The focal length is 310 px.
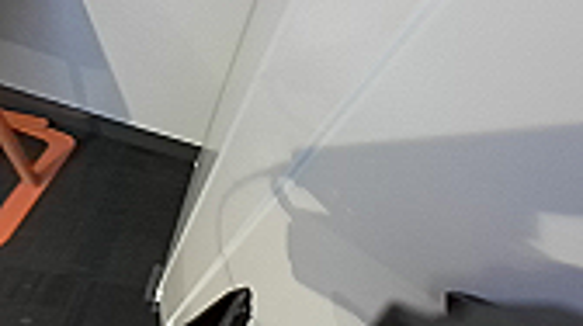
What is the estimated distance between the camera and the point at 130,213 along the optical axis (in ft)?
3.319

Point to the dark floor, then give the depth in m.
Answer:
(85, 223), 0.937 m

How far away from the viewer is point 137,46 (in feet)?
2.754

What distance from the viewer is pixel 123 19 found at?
2.549 feet

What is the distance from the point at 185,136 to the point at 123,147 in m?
0.230

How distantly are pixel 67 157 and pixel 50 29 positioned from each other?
0.405m

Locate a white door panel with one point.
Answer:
[418,130]

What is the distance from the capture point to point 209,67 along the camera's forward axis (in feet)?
2.911

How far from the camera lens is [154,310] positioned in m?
0.898

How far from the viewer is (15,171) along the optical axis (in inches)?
36.40

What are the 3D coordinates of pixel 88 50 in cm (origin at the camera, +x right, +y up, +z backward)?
(-54.8, 33.5, -85.2)

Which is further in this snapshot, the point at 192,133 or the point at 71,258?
the point at 192,133

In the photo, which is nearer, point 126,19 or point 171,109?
point 126,19

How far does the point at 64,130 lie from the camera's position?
1.062m

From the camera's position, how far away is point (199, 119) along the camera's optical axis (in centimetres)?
105.5

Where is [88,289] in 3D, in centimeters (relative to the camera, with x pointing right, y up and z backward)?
(-54.9, -32.6, -85.4)

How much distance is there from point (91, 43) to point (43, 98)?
322mm

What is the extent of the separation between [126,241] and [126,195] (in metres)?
0.158
